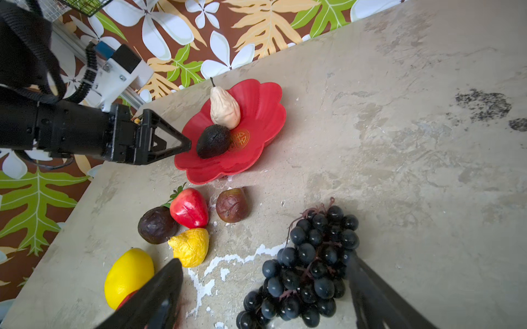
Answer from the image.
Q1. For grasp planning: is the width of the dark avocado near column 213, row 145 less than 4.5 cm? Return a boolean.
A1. false

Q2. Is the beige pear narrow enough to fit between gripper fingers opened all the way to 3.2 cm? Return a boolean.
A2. false

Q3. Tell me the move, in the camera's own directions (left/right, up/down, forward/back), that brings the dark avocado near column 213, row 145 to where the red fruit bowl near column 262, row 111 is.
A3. right by 10.0 cm, up by 7.3 cm, forward by 3.1 cm

